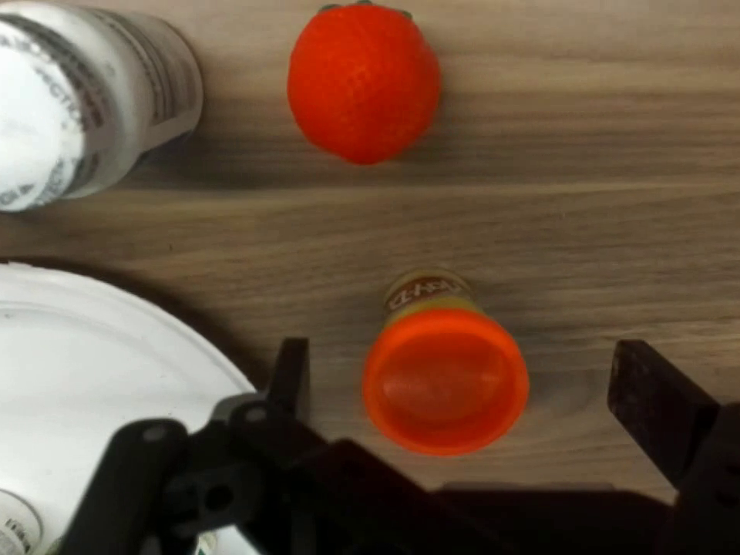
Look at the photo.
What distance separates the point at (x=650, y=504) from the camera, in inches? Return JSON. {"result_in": 3.7}
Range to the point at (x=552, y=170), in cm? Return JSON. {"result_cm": 20.3}
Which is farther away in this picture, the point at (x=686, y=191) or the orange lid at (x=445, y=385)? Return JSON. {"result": "point at (x=686, y=191)"}
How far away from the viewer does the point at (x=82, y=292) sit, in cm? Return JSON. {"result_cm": 20.0}
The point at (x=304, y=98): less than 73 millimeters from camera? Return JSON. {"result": false}
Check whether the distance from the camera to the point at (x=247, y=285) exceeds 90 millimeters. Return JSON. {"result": true}
